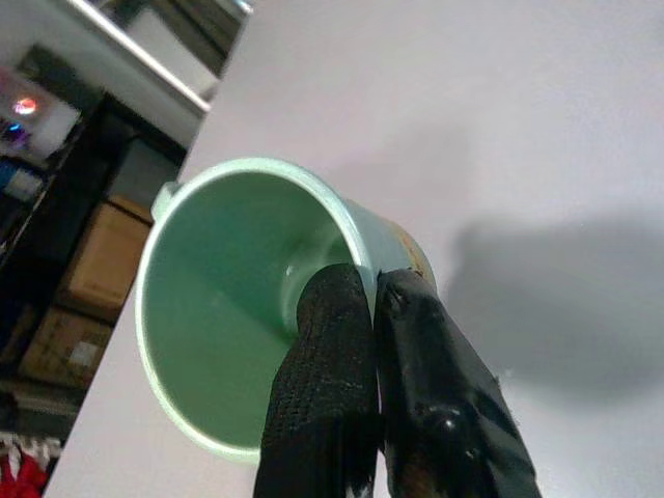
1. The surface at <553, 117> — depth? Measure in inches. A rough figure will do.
The camera is 10in from the surface at <553, 117>.
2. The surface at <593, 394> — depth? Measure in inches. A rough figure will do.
The camera is 7in from the surface at <593, 394>.
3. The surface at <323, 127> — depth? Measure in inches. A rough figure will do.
The camera is 17in from the surface at <323, 127>.
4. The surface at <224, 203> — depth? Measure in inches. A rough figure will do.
The camera is 5in from the surface at <224, 203>.
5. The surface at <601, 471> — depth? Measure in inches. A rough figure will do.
The camera is 7in from the surface at <601, 471>.
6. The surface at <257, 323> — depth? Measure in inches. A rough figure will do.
The camera is 7in from the surface at <257, 323>.
